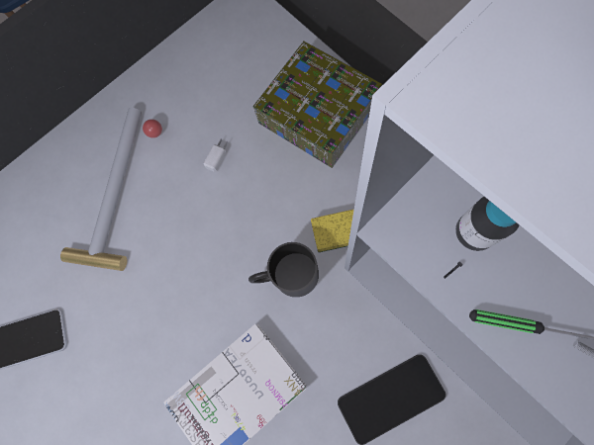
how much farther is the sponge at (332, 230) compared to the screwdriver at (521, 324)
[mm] The sponge at (332, 230) is 310 millimeters farther back.
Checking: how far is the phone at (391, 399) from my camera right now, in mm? The phone at (391, 399) sits about 693 millimeters away.
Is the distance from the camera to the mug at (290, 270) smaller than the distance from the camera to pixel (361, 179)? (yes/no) No
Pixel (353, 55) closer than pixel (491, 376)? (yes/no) No
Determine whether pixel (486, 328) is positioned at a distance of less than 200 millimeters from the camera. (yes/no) No
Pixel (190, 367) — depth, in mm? It's about 738 millimeters away.
